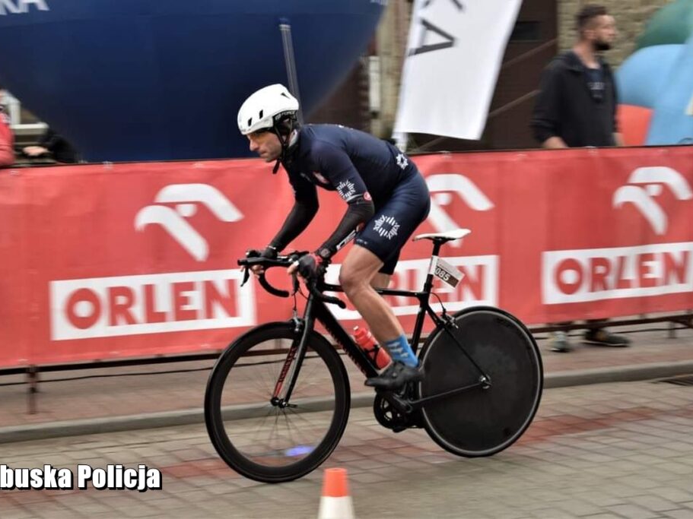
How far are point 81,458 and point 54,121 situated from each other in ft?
18.8

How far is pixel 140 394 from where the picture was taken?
15141 millimetres

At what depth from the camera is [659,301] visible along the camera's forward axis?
681 inches

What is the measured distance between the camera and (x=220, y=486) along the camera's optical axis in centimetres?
1115

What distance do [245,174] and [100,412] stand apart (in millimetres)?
2028

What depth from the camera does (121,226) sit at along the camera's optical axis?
575 inches

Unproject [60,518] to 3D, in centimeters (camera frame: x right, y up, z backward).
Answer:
(-130, -118, -1019)

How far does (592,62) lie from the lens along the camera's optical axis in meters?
18.6

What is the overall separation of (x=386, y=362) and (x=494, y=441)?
87 centimetres

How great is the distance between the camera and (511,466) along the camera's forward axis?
11731 mm

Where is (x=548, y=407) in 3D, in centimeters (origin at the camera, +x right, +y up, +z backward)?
(130, -95, -1441)

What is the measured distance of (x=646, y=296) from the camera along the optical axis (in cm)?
1723

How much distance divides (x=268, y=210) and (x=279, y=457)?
430 cm

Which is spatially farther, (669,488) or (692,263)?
(692,263)

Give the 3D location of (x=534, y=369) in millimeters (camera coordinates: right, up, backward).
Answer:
(1031, -605, -12287)

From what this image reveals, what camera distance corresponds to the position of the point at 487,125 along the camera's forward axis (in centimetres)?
3107

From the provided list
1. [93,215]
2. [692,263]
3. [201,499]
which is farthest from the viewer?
[692,263]

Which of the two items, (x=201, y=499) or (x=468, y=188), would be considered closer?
(x=201, y=499)

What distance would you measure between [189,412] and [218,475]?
2.28m

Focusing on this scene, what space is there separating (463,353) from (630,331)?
6.70 m

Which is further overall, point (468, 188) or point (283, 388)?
point (468, 188)

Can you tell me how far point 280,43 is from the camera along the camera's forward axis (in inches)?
661

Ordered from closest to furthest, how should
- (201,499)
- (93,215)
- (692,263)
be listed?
(201,499) < (93,215) < (692,263)
